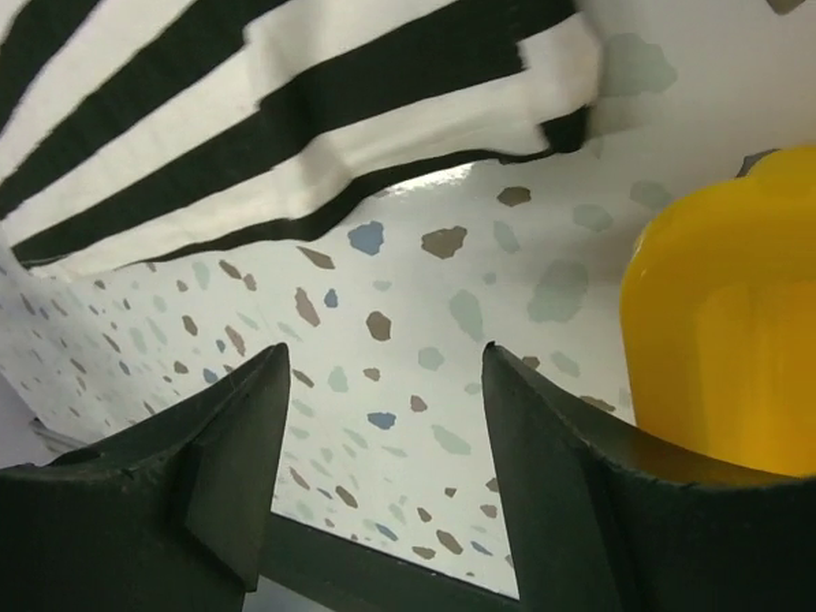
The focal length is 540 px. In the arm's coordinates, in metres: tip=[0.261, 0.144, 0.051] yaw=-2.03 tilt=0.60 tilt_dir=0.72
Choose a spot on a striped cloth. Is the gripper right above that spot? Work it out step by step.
Striped cloth: pixel (149, 107)
Going straight down, the gripper lands at: (463, 270)
Offset right in the image ≈ -0.146 m
Offset up in the image ≈ 0.031 m
Image right, in the arm's axes = (cos(yaw), sin(yaw)) = (cos(-2.03), sin(-2.03)) = (-0.443, -0.896)
Image up, in the arm's axes = (-sin(yaw), cos(yaw)) = (0.896, -0.443)
Move = offset right * image right + offset up * image up = -0.146 * (-0.443, -0.896) + 0.031 * (0.896, -0.443) = (0.092, 0.117) m
Goal = tip + move = (0.261, 0.144) + (0.092, 0.117) = (0.353, 0.261) m
Distance to move = sqrt(0.092^2 + 0.117^2) = 0.149 m
Lined up (within 0.02 m)? 0.149 >= 0.02, so no
